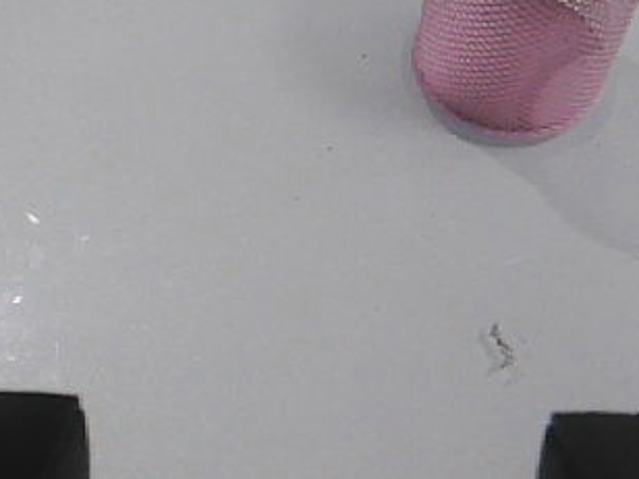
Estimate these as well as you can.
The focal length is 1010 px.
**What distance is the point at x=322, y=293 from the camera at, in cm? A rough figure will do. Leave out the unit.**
38

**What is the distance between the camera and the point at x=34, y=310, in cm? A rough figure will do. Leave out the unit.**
37

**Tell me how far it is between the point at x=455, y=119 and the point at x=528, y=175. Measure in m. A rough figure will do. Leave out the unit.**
0.04

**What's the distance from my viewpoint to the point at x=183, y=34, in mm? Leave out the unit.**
439

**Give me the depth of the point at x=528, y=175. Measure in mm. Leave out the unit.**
405

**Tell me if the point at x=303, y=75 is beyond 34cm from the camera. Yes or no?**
Yes

